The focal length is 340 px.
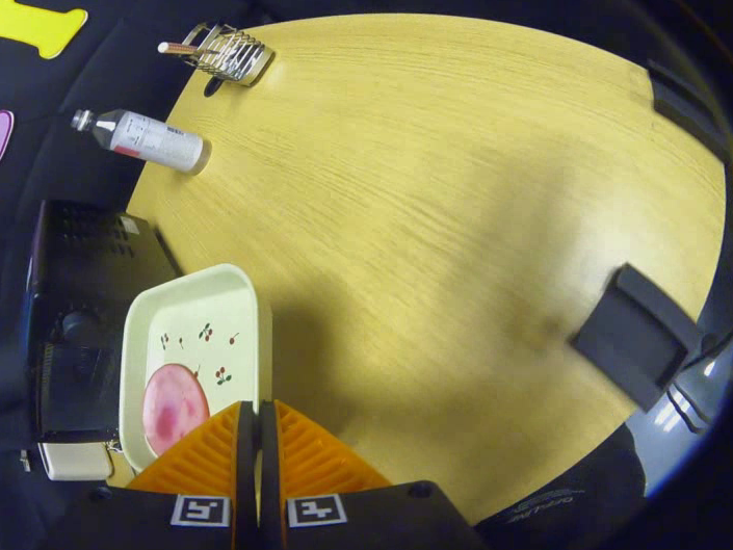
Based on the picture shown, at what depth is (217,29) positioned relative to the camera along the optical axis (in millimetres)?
282

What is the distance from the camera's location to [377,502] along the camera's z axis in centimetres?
6.7

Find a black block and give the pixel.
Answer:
[637,332]

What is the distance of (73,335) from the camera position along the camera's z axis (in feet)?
0.716

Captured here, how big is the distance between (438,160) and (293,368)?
228mm

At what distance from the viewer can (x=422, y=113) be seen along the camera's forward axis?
24.2 cm

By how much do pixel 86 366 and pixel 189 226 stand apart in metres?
0.252

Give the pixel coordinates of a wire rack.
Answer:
[228,52]

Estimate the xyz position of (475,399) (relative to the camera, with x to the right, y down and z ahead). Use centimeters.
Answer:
(7.8, 9.0, 20.4)

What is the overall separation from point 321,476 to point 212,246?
354 millimetres

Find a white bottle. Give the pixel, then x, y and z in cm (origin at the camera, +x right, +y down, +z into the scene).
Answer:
[149,139], at (-25.6, -19.9, 32.9)

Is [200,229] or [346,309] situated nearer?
[346,309]

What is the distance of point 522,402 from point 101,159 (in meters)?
0.862

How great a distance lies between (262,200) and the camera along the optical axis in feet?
1.094

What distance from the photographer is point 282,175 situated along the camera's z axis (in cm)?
32.2

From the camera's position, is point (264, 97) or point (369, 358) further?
point (264, 97)

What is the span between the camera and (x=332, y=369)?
0.876 ft

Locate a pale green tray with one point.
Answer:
(206, 320)

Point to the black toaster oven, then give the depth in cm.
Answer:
(79, 299), 21.8 cm

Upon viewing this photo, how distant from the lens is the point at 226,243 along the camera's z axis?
35.9 cm

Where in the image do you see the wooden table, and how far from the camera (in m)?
(435, 194), 0.235 m

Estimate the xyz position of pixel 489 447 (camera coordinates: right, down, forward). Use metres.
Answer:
(0.093, 0.127, 0.190)

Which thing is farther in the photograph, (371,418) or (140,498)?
(371,418)
